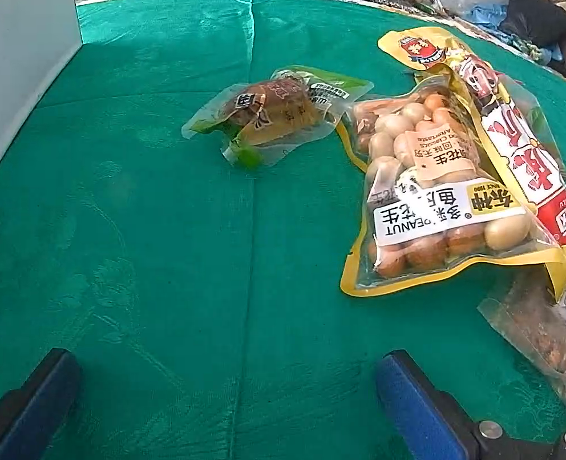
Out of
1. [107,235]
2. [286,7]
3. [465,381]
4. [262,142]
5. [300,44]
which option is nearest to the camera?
[465,381]

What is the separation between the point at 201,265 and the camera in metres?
0.132

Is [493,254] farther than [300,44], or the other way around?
[300,44]

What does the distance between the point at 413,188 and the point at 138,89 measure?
18.7 centimetres

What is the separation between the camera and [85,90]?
212 millimetres

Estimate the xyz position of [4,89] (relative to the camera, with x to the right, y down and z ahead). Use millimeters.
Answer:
(-173, -96, 160)

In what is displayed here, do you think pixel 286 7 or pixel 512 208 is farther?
pixel 286 7

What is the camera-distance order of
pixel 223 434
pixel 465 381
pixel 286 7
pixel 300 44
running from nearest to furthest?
1. pixel 223 434
2. pixel 465 381
3. pixel 300 44
4. pixel 286 7

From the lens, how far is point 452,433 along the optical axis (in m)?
0.066

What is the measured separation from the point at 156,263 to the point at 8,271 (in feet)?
0.225

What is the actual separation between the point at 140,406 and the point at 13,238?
0.327 feet

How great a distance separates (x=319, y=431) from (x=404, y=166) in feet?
0.346

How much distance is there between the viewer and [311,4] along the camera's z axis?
40.7 centimetres

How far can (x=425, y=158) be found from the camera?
13.6 centimetres

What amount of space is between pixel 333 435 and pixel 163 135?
16.6 cm

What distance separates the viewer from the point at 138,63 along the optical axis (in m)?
0.242

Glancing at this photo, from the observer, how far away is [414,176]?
0.134 meters

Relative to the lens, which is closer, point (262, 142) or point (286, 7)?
point (262, 142)

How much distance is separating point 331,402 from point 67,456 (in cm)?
8.8

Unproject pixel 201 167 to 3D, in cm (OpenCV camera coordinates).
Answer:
(-3.9, -3.1, 16.7)

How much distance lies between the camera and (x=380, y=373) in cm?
10.8

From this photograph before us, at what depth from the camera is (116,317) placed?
113 millimetres

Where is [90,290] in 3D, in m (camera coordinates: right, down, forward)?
(-0.072, 0.022, 0.118)
